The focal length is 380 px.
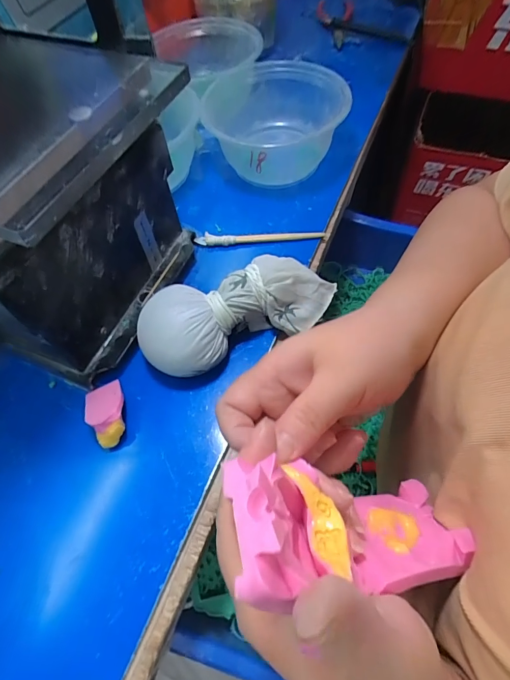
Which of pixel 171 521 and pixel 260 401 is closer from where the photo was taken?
pixel 260 401

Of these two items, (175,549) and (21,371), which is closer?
(175,549)

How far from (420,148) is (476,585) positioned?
539 mm

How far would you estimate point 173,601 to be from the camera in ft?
0.71

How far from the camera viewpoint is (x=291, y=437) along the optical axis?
6.75 inches

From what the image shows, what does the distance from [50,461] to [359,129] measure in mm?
438

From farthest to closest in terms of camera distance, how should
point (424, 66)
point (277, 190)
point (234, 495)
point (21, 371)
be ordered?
1. point (424, 66)
2. point (277, 190)
3. point (21, 371)
4. point (234, 495)

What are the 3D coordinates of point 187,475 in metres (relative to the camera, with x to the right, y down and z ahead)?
(-0.044, 0.087, 0.247)

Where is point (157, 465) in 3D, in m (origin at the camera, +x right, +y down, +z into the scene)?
(-0.064, 0.082, 0.250)

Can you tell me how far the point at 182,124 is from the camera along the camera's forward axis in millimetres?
363

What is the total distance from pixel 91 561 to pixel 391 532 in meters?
0.17

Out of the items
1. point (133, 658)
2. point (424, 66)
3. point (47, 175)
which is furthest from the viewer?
point (424, 66)

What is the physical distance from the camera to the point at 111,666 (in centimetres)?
20.3

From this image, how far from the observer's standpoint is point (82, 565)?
8.92 inches

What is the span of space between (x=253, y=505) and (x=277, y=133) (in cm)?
40.1

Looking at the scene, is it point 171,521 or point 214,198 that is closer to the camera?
point 171,521

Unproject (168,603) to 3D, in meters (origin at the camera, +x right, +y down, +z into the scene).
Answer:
(-0.049, 0.149, 0.217)

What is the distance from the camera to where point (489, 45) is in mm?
530

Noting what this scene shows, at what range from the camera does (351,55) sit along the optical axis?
499 millimetres

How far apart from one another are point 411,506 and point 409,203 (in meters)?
0.55

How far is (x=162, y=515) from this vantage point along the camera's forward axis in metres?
0.24

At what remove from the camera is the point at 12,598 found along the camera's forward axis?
0.22 m

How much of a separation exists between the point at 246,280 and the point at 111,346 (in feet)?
0.36
